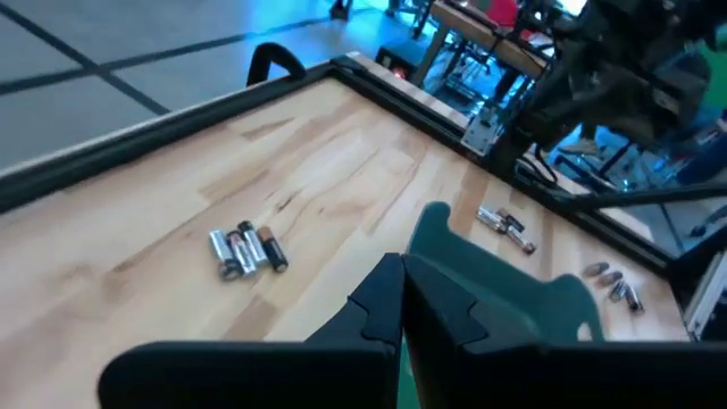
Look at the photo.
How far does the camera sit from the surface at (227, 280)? 32.4 centimeters.
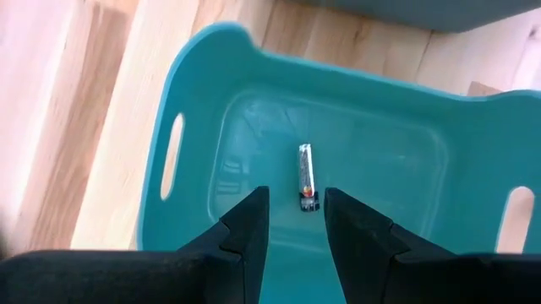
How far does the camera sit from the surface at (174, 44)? 20.3 centimeters.
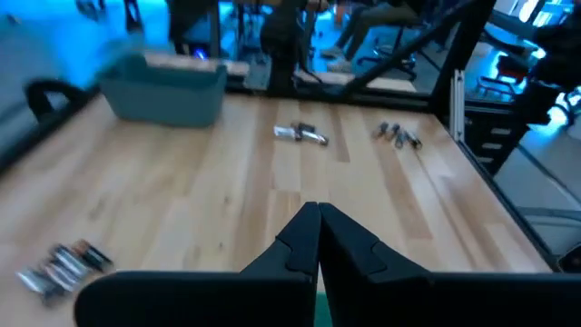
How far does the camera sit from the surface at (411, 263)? 6.3 centimeters.
